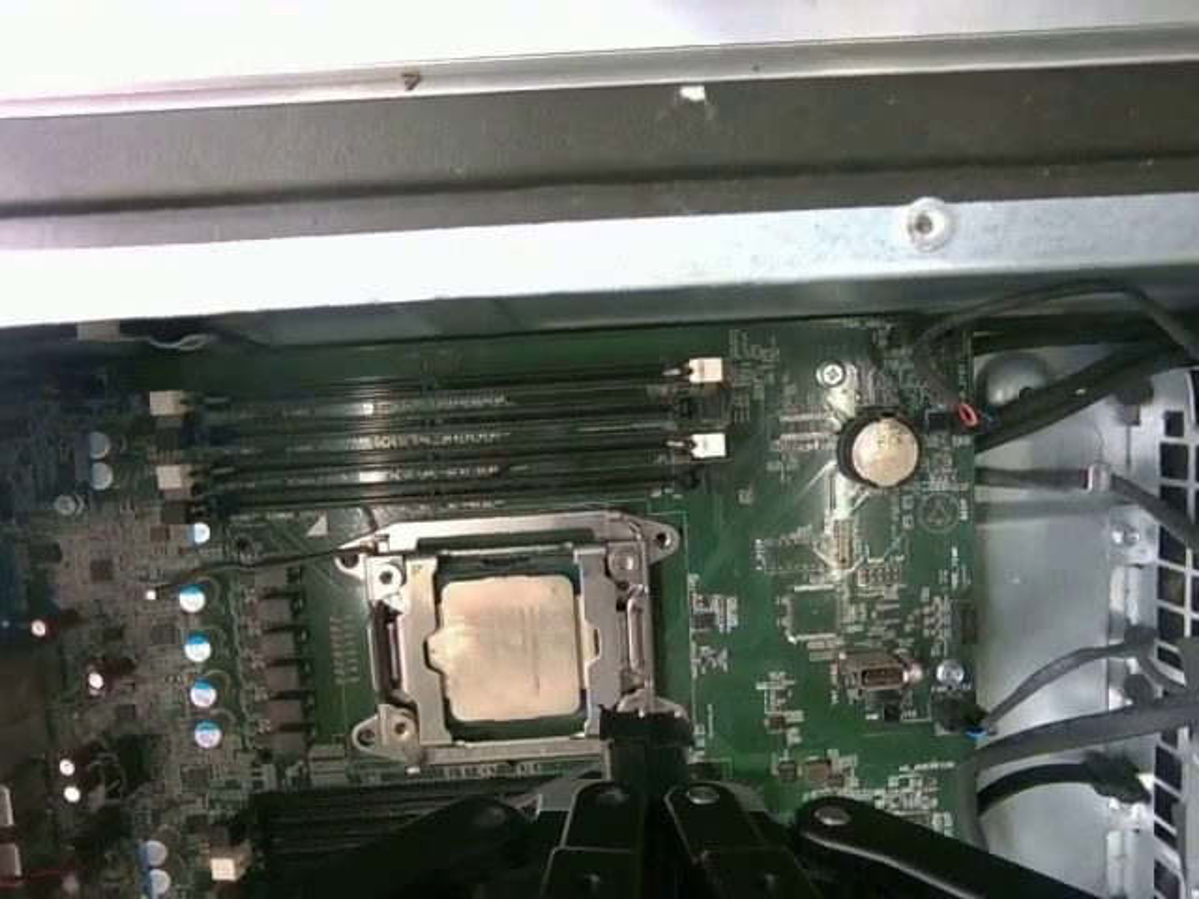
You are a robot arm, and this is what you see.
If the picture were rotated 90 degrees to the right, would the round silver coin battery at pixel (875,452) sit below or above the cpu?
Below

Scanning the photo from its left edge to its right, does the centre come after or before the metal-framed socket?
After

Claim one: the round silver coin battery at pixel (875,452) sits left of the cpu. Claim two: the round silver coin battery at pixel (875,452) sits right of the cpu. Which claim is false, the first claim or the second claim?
The first claim

